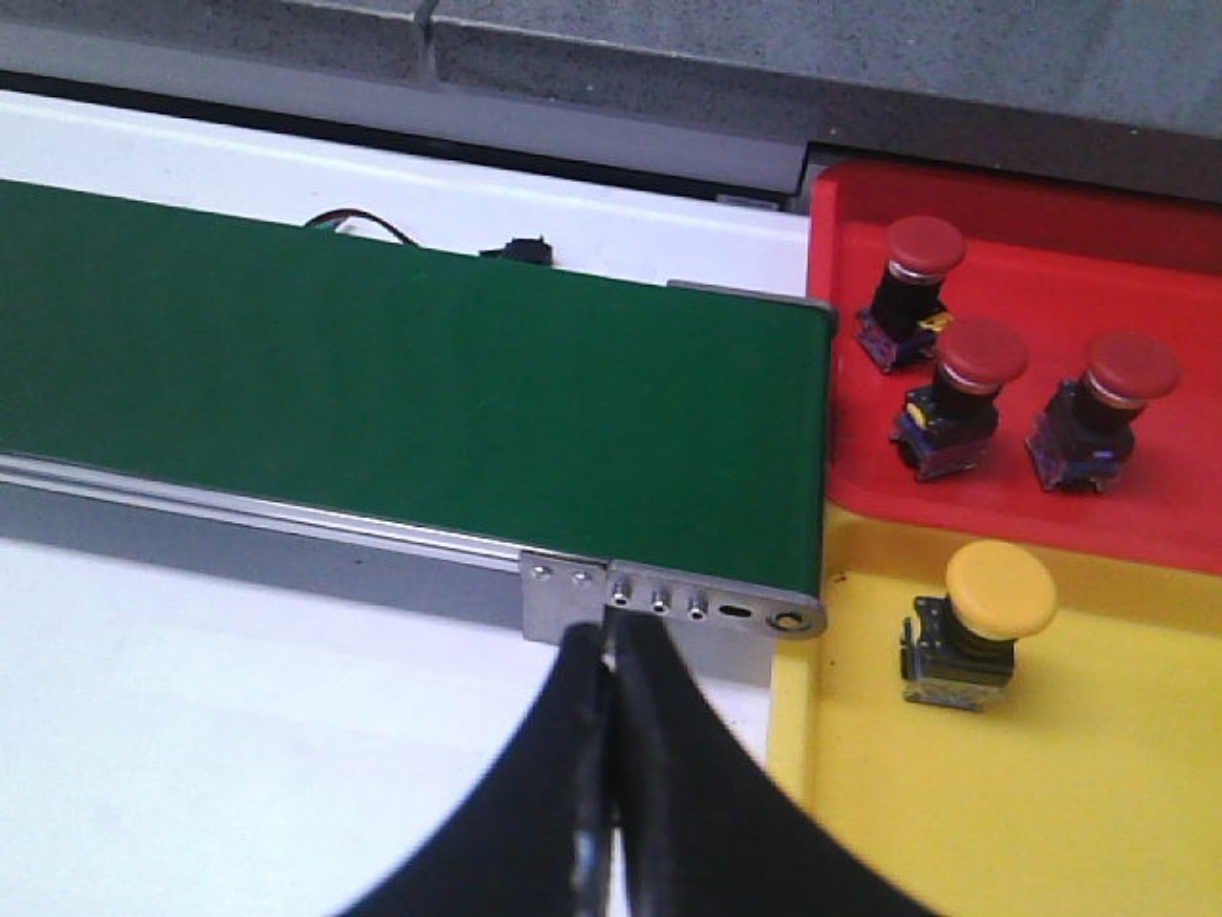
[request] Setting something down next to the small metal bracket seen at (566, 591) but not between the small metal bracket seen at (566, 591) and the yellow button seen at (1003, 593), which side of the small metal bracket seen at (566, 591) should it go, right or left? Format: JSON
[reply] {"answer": "left"}
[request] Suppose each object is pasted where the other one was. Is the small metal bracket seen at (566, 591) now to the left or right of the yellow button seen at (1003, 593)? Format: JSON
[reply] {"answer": "right"}
